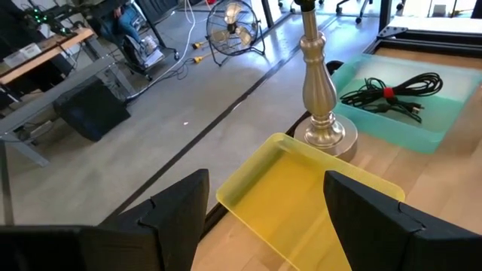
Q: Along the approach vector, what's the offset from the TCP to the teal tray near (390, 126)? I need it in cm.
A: 34.3
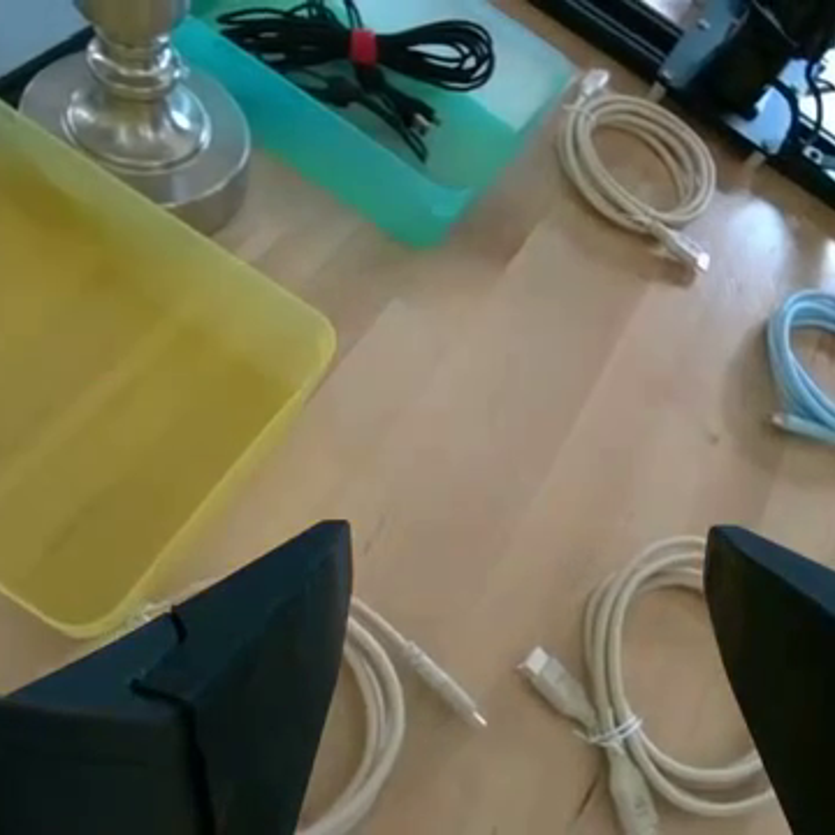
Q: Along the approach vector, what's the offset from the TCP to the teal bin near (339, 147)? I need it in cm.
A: 40.3
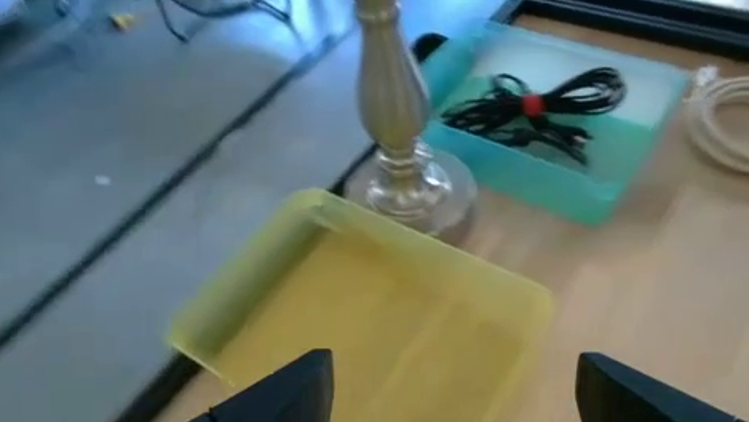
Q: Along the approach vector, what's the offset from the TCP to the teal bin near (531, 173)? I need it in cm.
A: 40.3
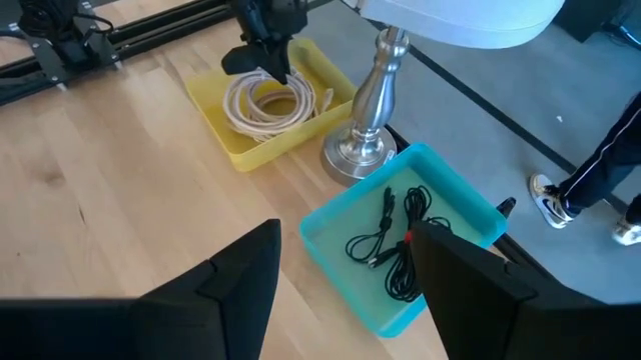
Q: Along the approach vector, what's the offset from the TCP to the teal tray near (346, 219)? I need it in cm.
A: 36.7
